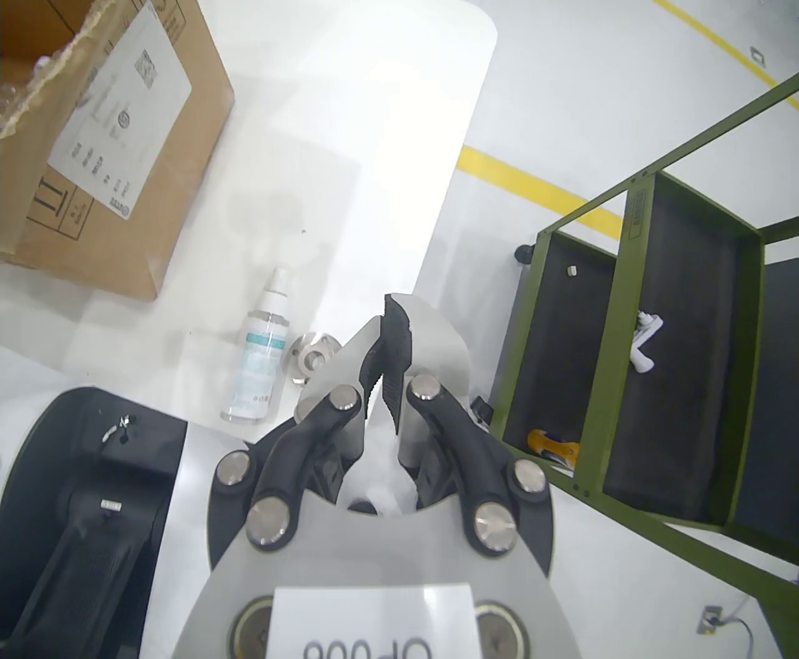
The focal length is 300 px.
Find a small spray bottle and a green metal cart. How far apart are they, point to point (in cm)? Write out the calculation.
Small spray bottle: pixel (259, 361), depth ≈ 25.8 cm
Green metal cart: pixel (655, 374), depth ≈ 57.9 cm
Offset across the image ≈ 67.7 cm
Depth offset = 57.9 - 25.8 = 32.1 cm
Distance = √(offset across the image² + depth offset²) = √(67.7² + 32.1²) = 74.9 cm
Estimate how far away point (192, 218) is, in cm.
30.1
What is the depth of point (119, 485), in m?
0.594
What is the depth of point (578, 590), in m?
0.955
